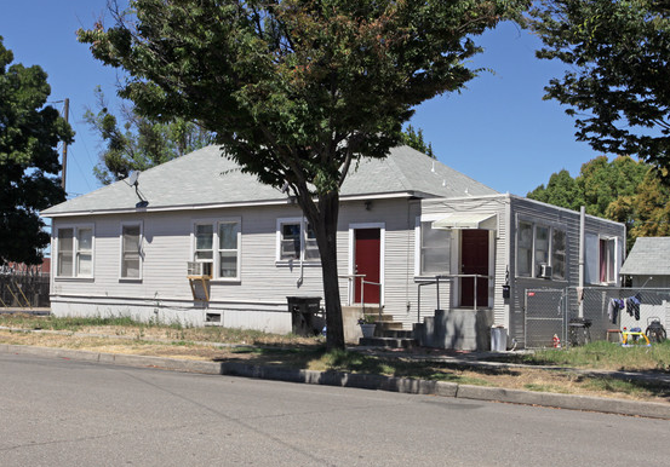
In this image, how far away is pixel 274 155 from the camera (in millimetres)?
14035

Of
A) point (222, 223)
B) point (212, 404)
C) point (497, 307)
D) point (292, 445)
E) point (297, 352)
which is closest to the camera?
point (292, 445)

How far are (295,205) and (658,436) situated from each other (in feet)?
43.8

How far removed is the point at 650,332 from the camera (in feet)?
77.3

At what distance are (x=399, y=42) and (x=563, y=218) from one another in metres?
10.9

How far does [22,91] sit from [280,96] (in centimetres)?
1943

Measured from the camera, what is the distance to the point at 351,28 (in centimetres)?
1168

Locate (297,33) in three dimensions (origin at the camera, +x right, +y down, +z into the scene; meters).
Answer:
(-0.61, -3.28, 12.46)

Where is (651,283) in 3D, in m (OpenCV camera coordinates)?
(11.42, 1.81, 27.65)

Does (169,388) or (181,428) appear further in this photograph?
(169,388)

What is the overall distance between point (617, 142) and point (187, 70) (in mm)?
6755

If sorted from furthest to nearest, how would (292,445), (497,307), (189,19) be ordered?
(497,307)
(189,19)
(292,445)

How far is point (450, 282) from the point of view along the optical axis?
18943 millimetres

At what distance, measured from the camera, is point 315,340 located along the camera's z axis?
18523mm

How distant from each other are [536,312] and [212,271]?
9.46 m

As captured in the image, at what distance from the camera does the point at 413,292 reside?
1938 cm

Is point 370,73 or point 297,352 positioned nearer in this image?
point 370,73

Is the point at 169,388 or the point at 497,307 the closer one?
the point at 169,388

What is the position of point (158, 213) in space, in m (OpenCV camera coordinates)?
(-5.58, -0.63, 24.11)

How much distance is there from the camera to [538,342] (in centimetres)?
1945

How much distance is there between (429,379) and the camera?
1198cm

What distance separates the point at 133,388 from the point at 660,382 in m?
7.93

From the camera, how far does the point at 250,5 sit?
13147 millimetres
